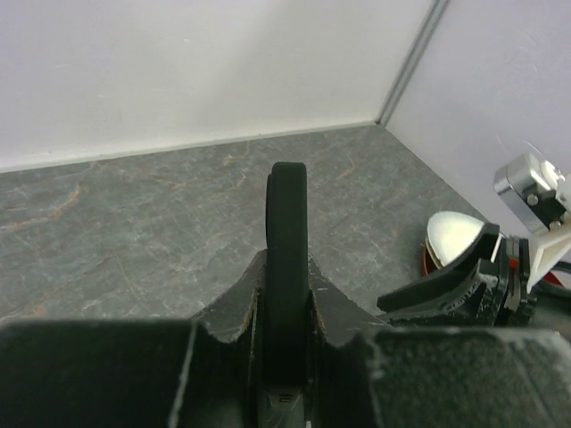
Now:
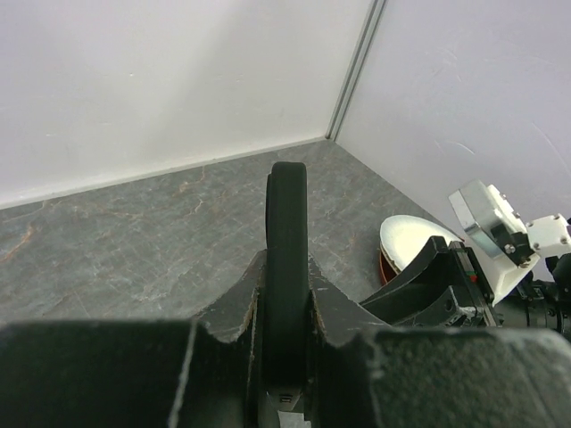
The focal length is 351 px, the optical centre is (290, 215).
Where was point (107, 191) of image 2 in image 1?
[152, 157]
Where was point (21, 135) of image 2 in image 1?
[76, 94]
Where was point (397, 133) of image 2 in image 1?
[454, 123]
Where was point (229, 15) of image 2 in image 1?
out of view
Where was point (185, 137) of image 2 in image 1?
[233, 109]
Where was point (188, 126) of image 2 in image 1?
[237, 98]
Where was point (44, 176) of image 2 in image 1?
[94, 137]
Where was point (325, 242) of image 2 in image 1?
[367, 231]
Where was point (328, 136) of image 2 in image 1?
[378, 121]
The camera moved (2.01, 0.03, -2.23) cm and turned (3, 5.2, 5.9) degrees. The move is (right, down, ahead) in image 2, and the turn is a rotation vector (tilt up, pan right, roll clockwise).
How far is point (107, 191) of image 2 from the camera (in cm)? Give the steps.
Match in image 1: (152, 157)
Lens distortion: small
Corrected for the turn = (152, 157) rotated by (-3, -5.2, -5.9) degrees = (110, 190)
Shift in x = 110 - 107 = 3 px, too small to triangulate
Estimated depth: about 65.3 cm
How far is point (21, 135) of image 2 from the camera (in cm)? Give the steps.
Match in image 1: (76, 94)
Lens distortion: small
Corrected for the turn = (76, 94) rotated by (-3, -5.2, -5.9) degrees = (22, 132)
Shift in y = 132 - 135 = -3 px, too small to triangulate
Estimated depth: about 54.7 cm
